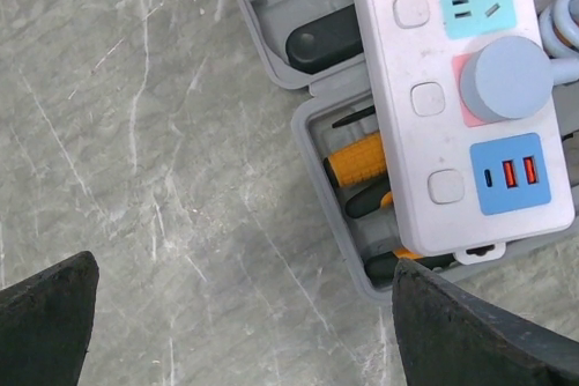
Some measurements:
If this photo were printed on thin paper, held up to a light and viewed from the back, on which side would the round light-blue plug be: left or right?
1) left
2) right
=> 1
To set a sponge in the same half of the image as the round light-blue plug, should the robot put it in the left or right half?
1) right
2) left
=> 1
